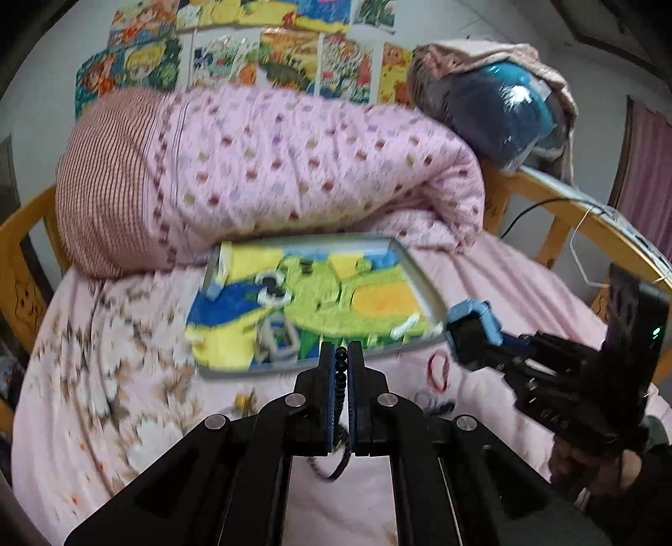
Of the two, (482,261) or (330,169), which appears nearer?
(330,169)

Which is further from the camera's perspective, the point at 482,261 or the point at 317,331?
the point at 482,261

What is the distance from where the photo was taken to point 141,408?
0.215 meters

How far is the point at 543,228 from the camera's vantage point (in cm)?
45.6

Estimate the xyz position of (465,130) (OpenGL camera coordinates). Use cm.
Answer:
(31.5, 37.7, -49.7)

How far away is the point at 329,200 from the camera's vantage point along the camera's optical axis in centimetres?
41.0

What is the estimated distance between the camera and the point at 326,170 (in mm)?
398

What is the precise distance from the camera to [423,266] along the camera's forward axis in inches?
19.28

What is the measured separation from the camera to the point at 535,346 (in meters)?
0.168

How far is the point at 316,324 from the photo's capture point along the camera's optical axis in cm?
36.1

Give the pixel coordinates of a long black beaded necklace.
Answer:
[341, 370]

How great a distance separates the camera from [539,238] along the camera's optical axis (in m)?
0.472

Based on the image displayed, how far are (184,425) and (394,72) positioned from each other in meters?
1.491

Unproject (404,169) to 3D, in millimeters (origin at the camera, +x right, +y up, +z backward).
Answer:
(119, 201, -415)

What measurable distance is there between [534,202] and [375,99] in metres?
0.942

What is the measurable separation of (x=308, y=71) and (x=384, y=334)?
1.095 metres

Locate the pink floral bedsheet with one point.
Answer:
[105,378]

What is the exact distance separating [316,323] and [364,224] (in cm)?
26.9

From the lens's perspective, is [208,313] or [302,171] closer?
[208,313]
